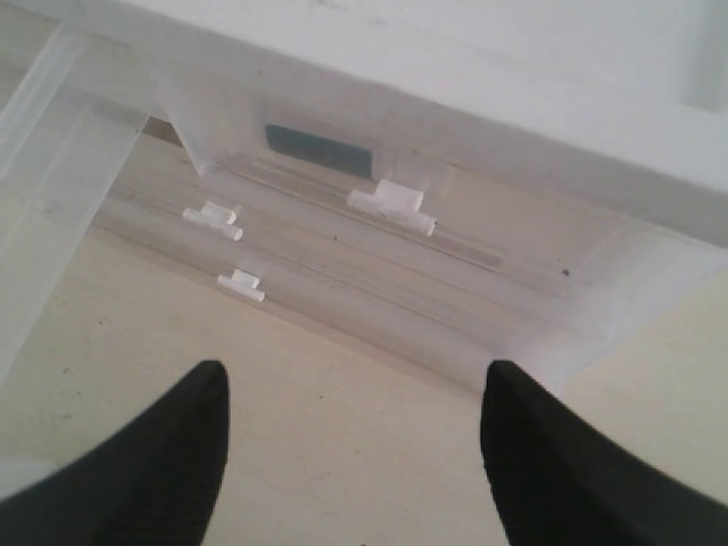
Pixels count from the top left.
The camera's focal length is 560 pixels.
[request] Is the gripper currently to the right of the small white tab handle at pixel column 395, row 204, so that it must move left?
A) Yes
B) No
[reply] B) No
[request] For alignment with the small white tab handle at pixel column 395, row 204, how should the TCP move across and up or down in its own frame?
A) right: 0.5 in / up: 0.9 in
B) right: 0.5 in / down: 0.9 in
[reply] A) right: 0.5 in / up: 0.9 in
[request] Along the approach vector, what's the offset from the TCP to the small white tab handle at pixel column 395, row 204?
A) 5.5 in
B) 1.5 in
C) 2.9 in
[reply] C) 2.9 in
